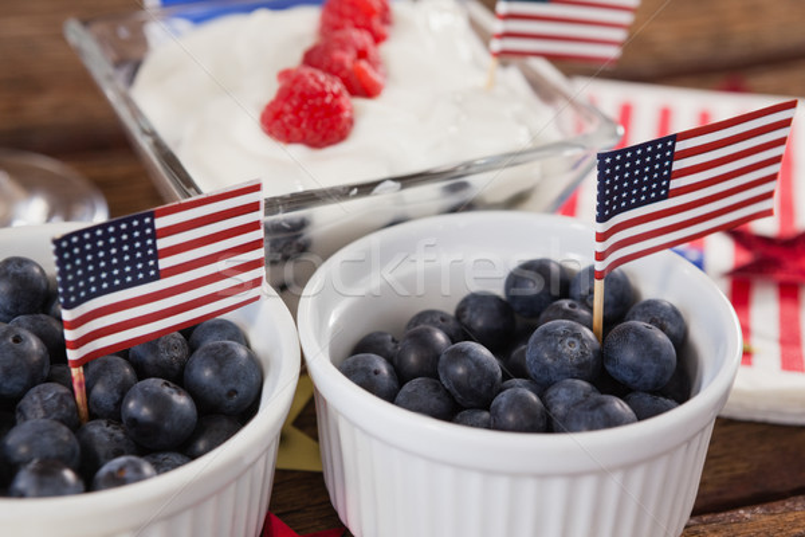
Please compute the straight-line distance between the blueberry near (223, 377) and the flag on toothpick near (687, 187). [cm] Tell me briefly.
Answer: Approximately 9.8 cm.
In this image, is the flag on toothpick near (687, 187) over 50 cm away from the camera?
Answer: No
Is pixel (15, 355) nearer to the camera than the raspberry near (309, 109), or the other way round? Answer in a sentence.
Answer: It looks like pixel (15, 355) is nearer.
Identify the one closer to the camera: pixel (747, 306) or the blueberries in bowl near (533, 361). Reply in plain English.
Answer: The blueberries in bowl near (533, 361), by the look of it.
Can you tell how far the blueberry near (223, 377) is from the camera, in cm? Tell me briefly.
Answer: Depth: 24.1 cm.
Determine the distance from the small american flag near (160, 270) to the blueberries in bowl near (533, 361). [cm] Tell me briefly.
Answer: Close to 7.2 cm.
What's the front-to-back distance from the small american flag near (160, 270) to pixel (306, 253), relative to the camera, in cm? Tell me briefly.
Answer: About 4.9 cm.
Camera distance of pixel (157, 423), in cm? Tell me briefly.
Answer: 23.0 cm from the camera.
